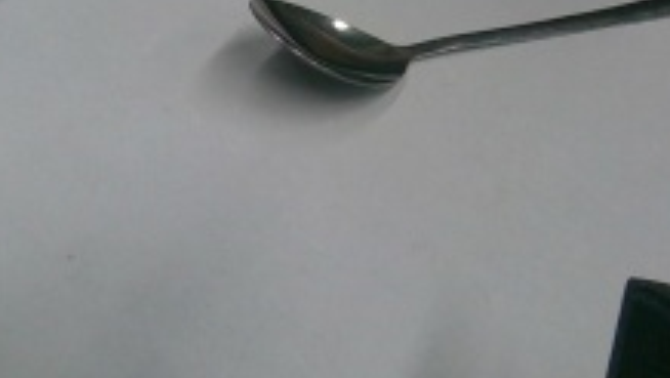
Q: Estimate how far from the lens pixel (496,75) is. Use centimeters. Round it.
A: About 21 centimeters.
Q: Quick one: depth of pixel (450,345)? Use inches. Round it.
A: About 6 inches.
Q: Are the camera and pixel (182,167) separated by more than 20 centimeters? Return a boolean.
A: False
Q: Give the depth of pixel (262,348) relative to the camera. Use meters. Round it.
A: About 0.13 meters.
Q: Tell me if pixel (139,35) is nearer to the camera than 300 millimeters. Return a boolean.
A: True
